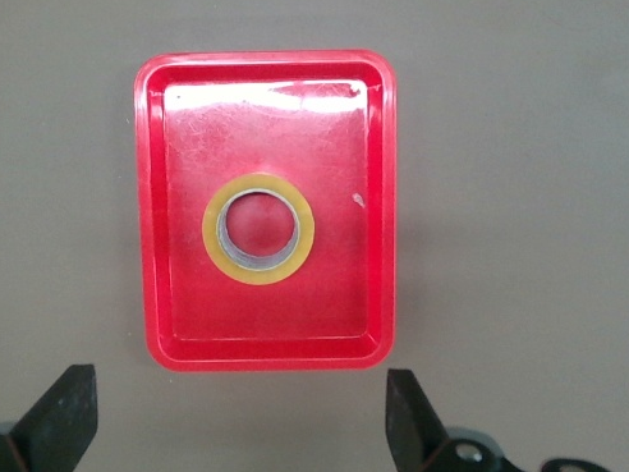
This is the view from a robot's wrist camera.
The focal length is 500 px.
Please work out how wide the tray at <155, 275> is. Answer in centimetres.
26.4 cm
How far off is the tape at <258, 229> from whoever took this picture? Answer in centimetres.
54.3 cm
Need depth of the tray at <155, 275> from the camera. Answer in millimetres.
521 mm
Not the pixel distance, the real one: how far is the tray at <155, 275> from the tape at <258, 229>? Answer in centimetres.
12.0 cm
